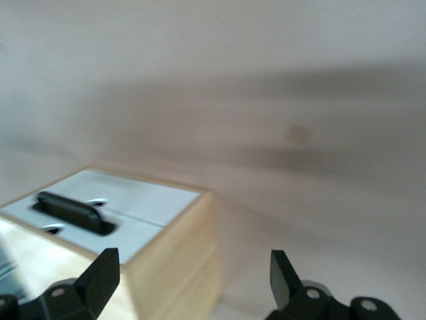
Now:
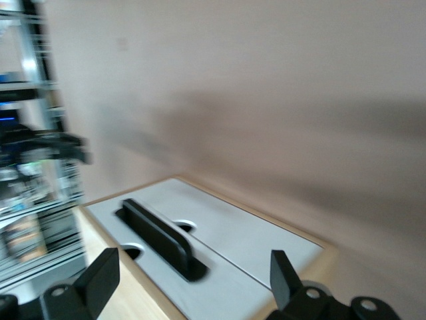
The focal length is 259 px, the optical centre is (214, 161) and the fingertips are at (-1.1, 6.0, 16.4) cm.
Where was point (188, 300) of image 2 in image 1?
[101, 246]
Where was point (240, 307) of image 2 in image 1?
[140, 240]
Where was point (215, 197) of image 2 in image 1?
[122, 177]
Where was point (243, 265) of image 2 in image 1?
[144, 216]
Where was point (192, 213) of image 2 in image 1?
[103, 192]
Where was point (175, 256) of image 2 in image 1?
[89, 222]
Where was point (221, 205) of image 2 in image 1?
[128, 182]
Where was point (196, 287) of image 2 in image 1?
[107, 237]
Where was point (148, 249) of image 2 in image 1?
[67, 225]
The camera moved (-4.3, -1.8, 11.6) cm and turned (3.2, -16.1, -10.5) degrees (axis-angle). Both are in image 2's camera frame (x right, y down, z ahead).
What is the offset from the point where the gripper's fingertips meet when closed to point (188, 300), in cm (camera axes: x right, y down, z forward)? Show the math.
In image 1: (101, 246)
Lens distortion: small
Corrected for the turn = (101, 246) rotated by (-3.2, 16.1, 10.5) degrees = (165, 240)
Parallax in y = 240 - 300 = -60 px
Pixels from centre = 240 - 161 = 79 px
Depth = (focal length · move down - pixels from centre · move ahead) / parallax = (259 · (-1.8) - 79 · 11.6) / (-60) = (-466.2 - 916.4) / (-60) = -1382.6 / (-60) = 23.0 cm
Right of the camera ≈ -2.4 cm
Down from the camera ≈ 12.5 cm
From the fingertips = (right, down, depth) - fingertips = (-2.4, 12.5, 23.0) - (-1.1, 6.0, 16.4) = (-1.3, 6.5, 6.6) cm
Would closing now pinch that exact spot? no
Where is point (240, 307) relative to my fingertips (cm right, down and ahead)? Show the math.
In image 1: (140, 240)
Lens distortion: small
Corrected for the turn = (140, 240) rotated by (-3.2, 16.1, 10.5) degrees = (200, 244)
Parallax in y = 244 - 307 = -63 px
Pixels from centre = 244 - 161 = 83 px
Depth = (focal length · move down - pixels from centre · move ahead) / parallax = (259 · (-1.8) - 83 · 11.6) / (-63) = (-466.2 - 962.8) / (-63) = -1429 / (-63) = 22.7 cm
Right of the camera = (x - centre x) · depth / focal length = (240 - 214) · 22.7 / 259 = 2.3 cm
Down from the camera = (y - centre y) · depth / focal length = (307 - 161) · 22.7 / 259 = 12.8 cm
From the fingertips = (right, down, depth) - fingertips = (2.3, 12.8, 22.7) - (-1.1, 6.0, 16.4) = (3.4, 6.8, 6.3) cm
Would closing now pinch that exact spot? no
